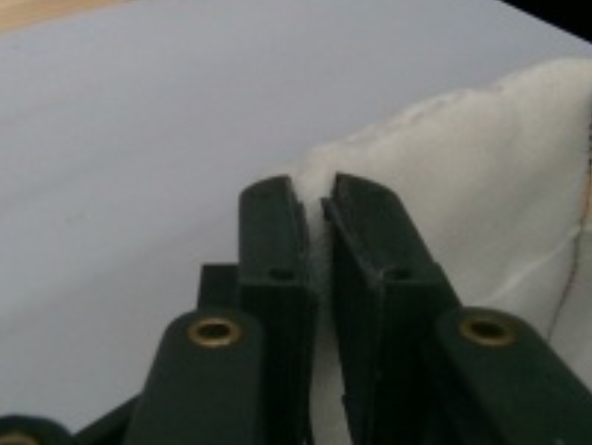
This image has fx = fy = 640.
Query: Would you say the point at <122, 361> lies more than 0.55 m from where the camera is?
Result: no
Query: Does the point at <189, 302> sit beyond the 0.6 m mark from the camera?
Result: no
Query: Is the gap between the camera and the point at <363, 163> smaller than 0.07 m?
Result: no
